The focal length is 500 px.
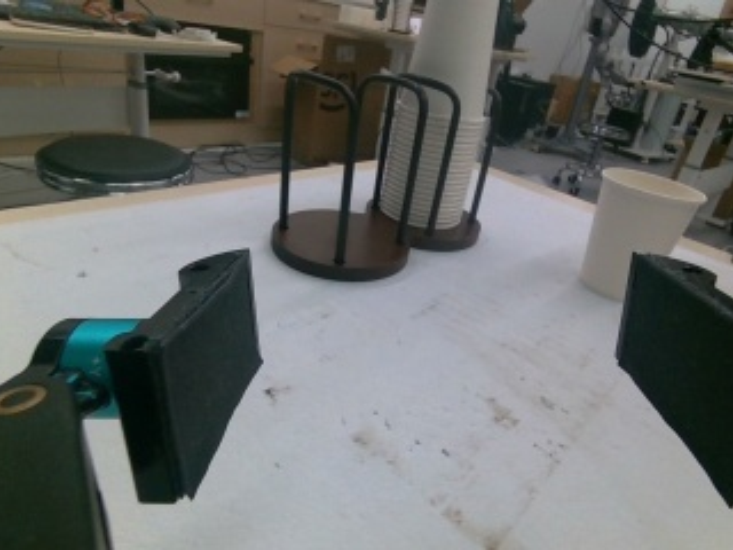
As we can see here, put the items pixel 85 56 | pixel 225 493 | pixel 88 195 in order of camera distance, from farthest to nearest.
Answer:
pixel 85 56
pixel 88 195
pixel 225 493

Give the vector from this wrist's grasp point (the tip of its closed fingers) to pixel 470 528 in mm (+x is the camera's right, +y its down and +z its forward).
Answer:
(25, 92, 79)

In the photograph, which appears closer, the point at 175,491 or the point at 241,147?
the point at 175,491

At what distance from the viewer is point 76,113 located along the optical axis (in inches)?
68.79

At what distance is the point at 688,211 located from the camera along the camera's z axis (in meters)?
0.343

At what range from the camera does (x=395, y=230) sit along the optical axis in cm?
41.8

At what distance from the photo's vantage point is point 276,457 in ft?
0.692

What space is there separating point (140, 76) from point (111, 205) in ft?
5.437

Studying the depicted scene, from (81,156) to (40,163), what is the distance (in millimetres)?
78

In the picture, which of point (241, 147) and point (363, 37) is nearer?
point (363, 37)

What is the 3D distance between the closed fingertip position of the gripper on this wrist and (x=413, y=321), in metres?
0.208

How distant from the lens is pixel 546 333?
12.92 inches

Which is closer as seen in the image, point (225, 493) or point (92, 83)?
point (225, 493)

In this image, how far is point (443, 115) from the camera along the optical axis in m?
0.382

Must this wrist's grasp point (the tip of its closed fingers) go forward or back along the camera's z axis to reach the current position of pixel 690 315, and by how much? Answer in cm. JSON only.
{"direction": "back", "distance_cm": 3.0}

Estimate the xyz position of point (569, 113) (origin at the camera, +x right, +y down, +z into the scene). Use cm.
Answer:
(161.2, -128.2, 384.7)

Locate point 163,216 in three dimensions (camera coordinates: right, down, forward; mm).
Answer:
(-160, -46, 404)

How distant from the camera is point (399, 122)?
1.330ft

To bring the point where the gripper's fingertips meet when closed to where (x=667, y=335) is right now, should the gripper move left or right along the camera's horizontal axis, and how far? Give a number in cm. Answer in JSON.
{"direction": "right", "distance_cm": 4.0}

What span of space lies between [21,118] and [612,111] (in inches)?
139.38

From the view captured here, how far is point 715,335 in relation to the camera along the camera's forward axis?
7.5cm

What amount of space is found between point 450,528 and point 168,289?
0.215 m

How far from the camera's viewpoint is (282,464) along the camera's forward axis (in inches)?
8.20

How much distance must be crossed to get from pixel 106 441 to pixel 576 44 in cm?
438.9

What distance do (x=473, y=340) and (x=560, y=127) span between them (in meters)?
4.048

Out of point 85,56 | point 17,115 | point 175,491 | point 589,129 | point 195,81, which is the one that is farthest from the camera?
point 589,129

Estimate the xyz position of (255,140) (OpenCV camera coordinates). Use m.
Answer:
(-0.649, -0.790, 2.971)
